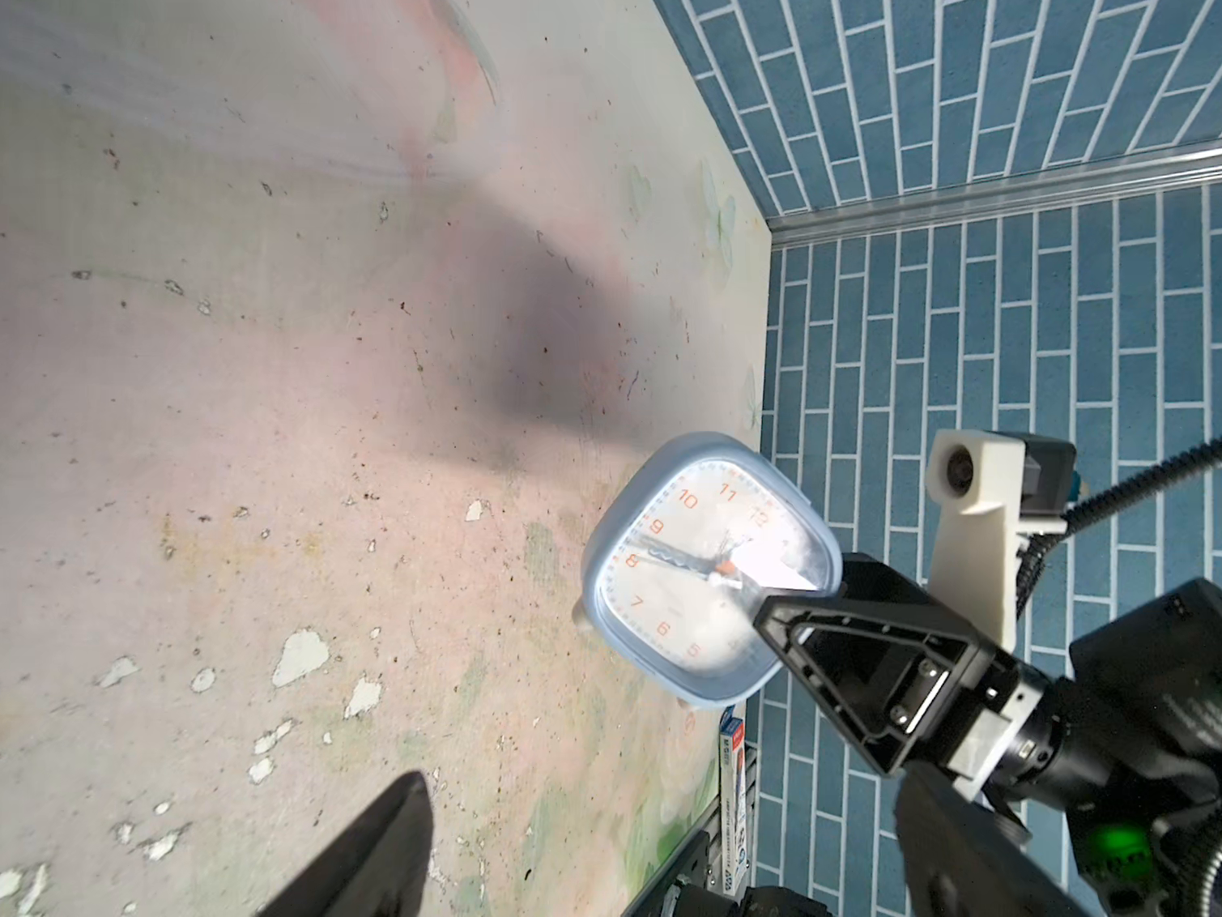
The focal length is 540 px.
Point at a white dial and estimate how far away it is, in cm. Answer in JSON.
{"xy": [665, 586], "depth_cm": 22.1}
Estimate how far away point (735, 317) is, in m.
0.654
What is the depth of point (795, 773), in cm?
74.5
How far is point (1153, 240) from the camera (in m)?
0.624
